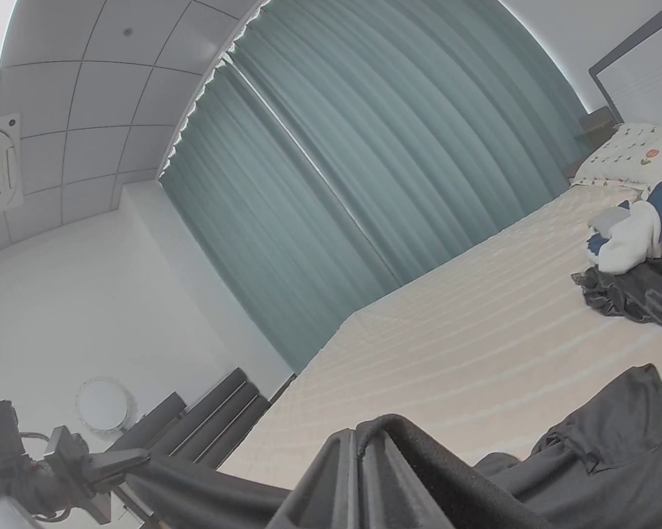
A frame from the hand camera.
Query: Guess how far the point at [384, 311] is from the lens.
Result: roughly 4.2 feet
Query: Range to the point at [313, 141]?
Result: roughly 5.9 feet
Query: Is the separation between the point at [203, 107] and the camera under 20 feet?
Result: yes
Query: Estimate, in the real 3D scene, the distance from the point at [179, 447] to the point at [452, 382].
Result: roughly 7.2 feet
Query: Estimate how far the point at [384, 311] lies from the point at [313, 141] in the physical scene.
Result: roughly 4.3 feet
Query: Calculate the distance from the point at [224, 239] to the point at [203, 107].
Result: roughly 4.3 feet
